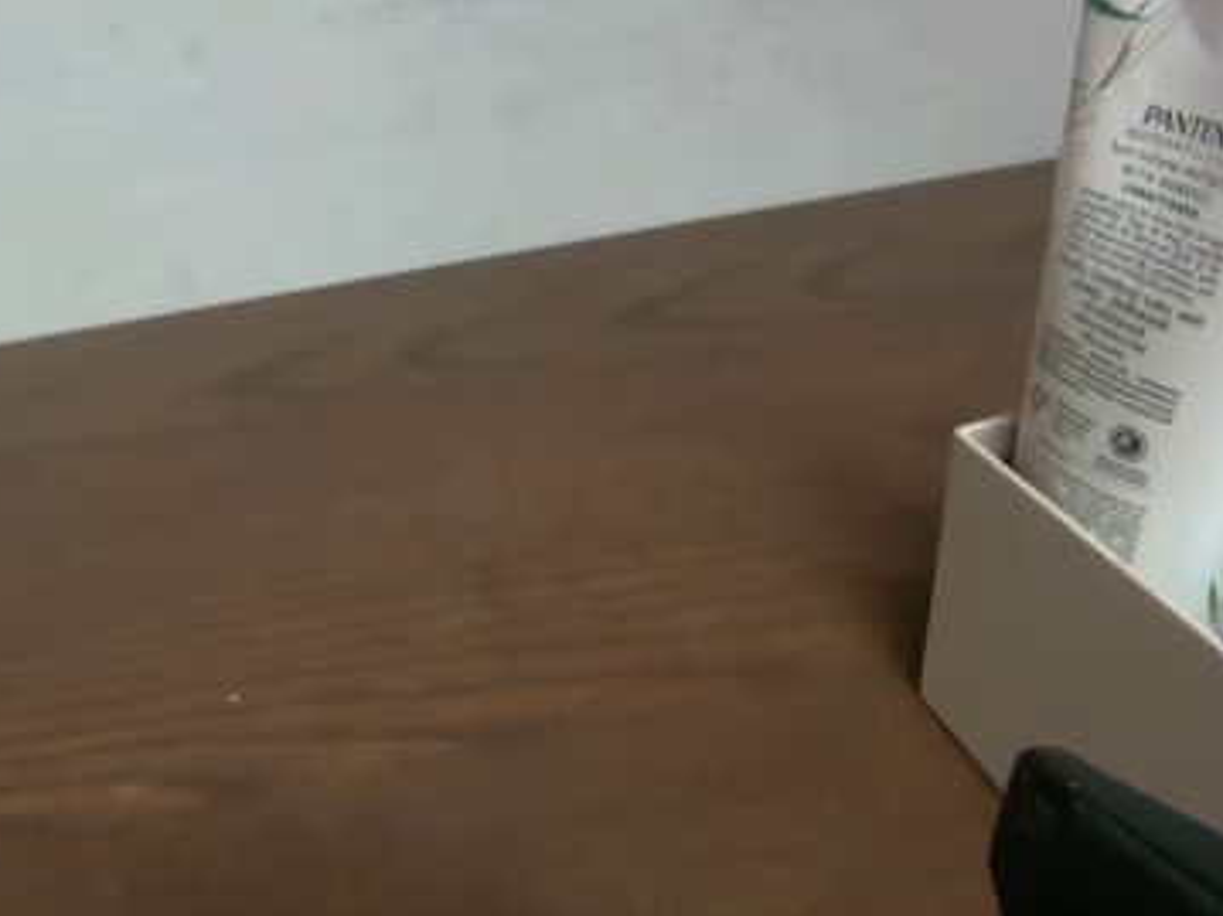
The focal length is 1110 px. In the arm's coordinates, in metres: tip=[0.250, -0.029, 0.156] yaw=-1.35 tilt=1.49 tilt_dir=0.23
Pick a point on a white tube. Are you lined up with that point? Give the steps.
White tube: at (1204, 250)
Spot straight below the gripper: below the picture
Error right in the picture ≈ 0.141 m
Error up in the picture ≈ 0.130 m
Picture right, in the arm's axes = (cos(yaw), sin(yaw)) = (cos(-1.35), sin(-1.35)) = (0.219, -0.976)
Picture up, in the arm's axes = (-sin(yaw), cos(yaw)) = (0.976, 0.219)
Move = error right × picture right + error up × picture up = 0.141 × (0.219, -0.976) + 0.130 × (0.976, 0.219) = (0.158, -0.109) m
Goal = tip + move = (0.250, -0.029) + (0.158, -0.109) = (0.408, -0.138) m
Length of the move = √(0.158² + (-0.109)²) = 0.192 m
Lined up (within 0.02 m)? 0.192 ≥ 0.02, so no
